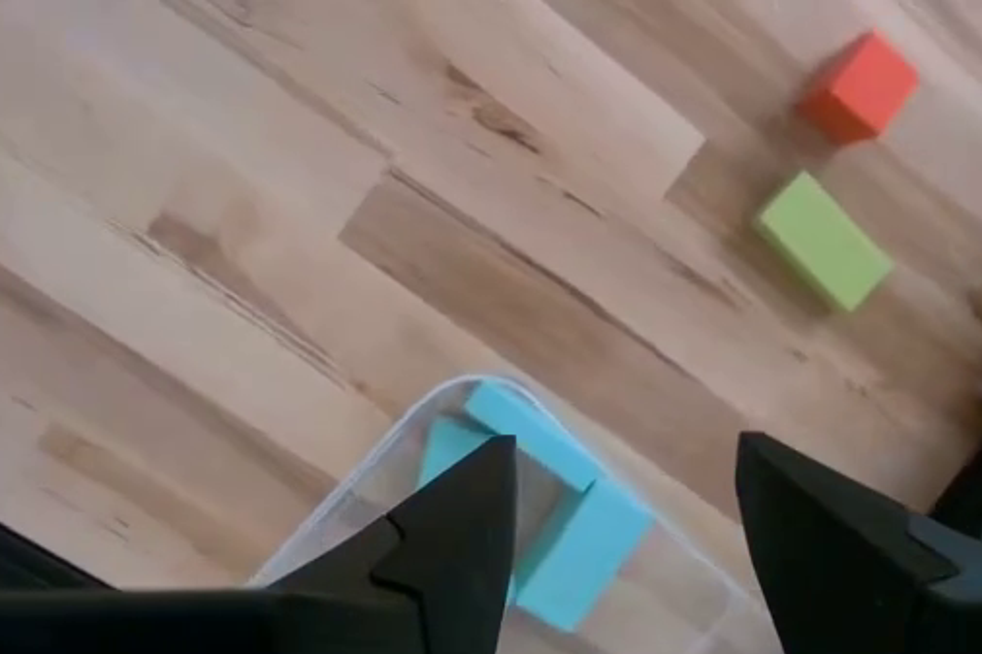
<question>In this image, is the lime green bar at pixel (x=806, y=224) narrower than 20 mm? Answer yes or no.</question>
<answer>no</answer>
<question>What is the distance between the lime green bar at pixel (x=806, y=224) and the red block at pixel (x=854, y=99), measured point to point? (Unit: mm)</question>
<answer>52</answer>
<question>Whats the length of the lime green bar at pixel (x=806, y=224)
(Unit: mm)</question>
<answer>60</answer>
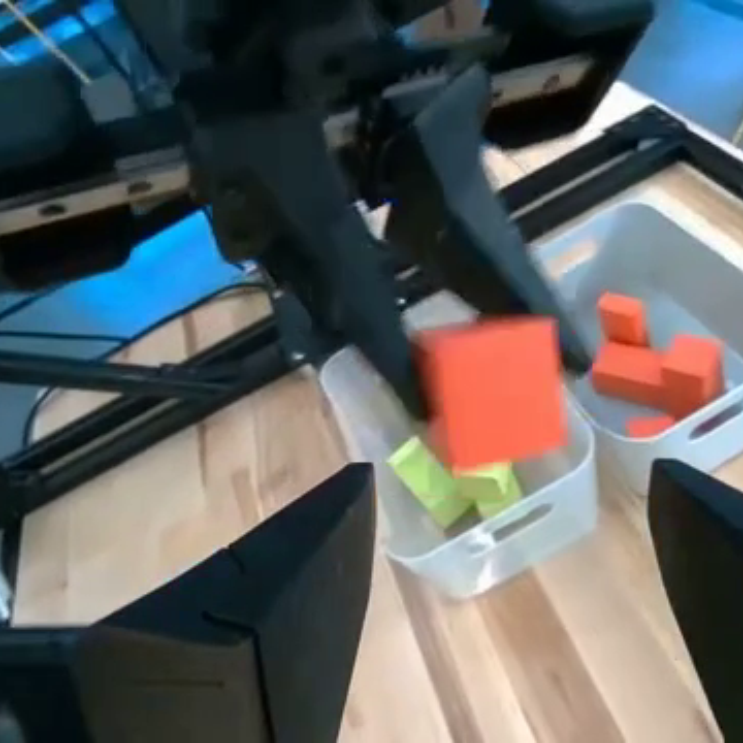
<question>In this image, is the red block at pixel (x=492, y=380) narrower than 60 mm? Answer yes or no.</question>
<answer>yes</answer>
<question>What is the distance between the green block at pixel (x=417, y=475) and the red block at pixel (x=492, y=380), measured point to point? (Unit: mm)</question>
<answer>338</answer>
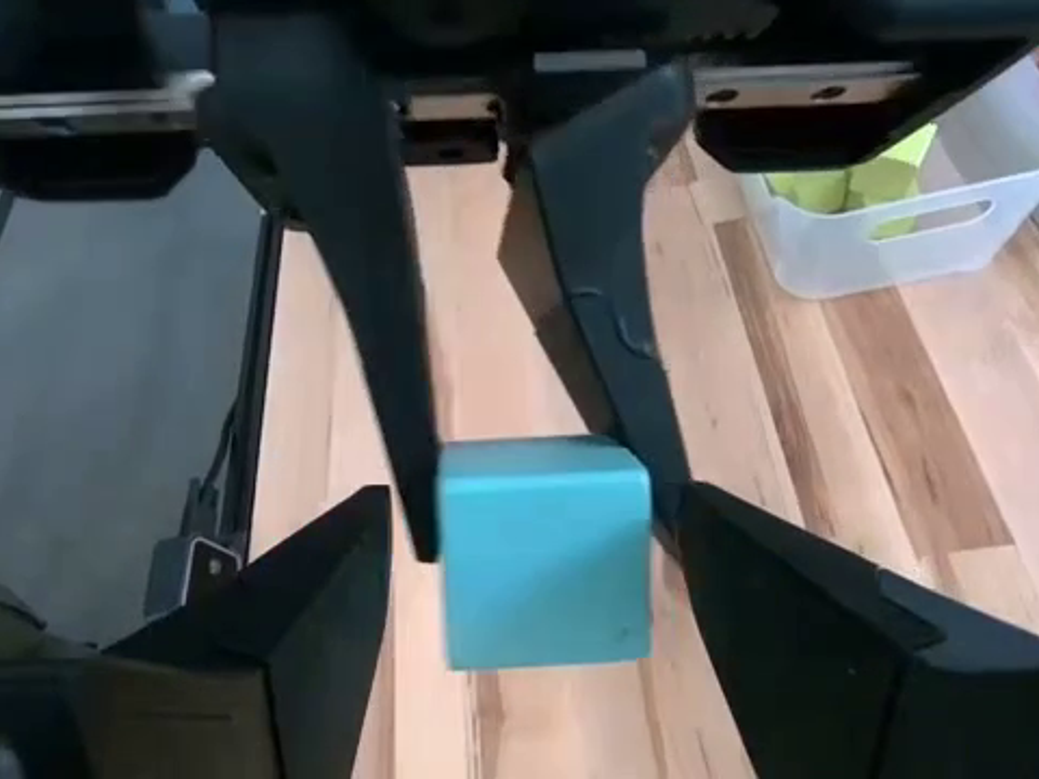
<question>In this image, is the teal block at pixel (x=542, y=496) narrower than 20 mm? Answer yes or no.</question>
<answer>no</answer>
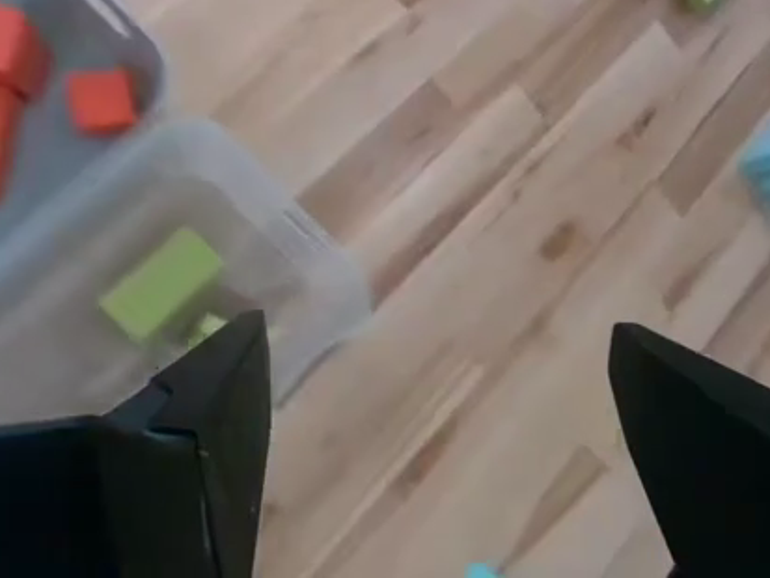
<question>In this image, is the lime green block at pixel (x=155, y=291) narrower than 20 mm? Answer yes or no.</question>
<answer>no</answer>
